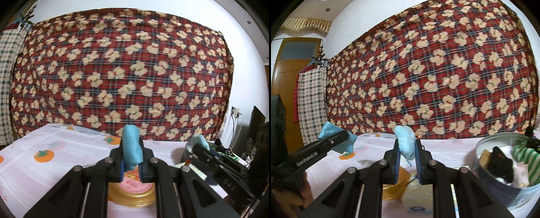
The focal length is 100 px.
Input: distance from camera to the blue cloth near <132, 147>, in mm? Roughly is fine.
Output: 78 millimetres
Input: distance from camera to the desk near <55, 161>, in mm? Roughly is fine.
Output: 239 millimetres
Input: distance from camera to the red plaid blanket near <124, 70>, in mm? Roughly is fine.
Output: 435 millimetres
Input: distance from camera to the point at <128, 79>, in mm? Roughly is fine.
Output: 447 millimetres
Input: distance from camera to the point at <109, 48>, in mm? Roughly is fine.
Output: 411 millimetres
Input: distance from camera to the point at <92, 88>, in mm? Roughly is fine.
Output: 443 millimetres
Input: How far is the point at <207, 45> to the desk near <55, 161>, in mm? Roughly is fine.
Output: 986 millimetres
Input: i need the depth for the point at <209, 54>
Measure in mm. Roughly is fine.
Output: 436 millimetres
